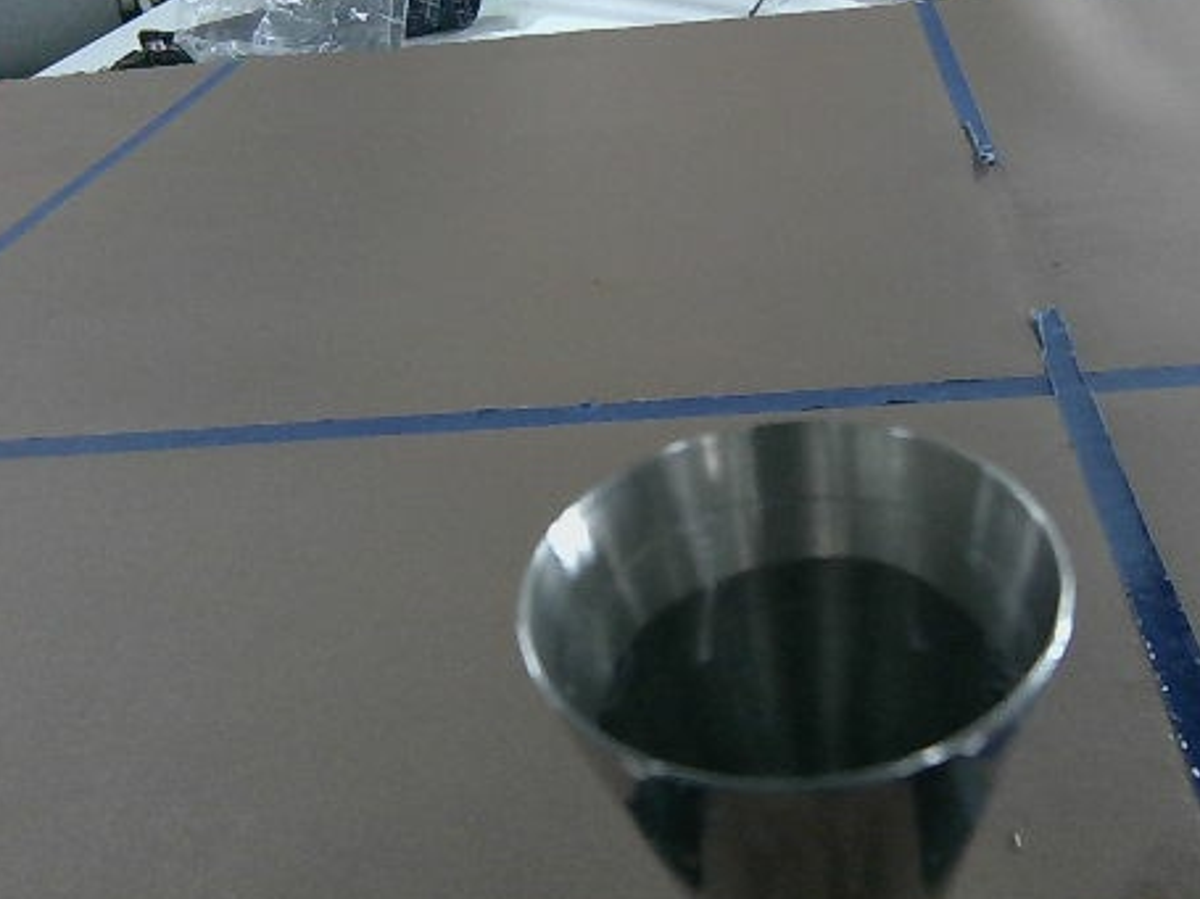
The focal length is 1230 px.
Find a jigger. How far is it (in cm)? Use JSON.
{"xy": [795, 628], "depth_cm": 13.0}
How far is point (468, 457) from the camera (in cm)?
33.7
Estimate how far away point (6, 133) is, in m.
0.646
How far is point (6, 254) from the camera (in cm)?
49.9
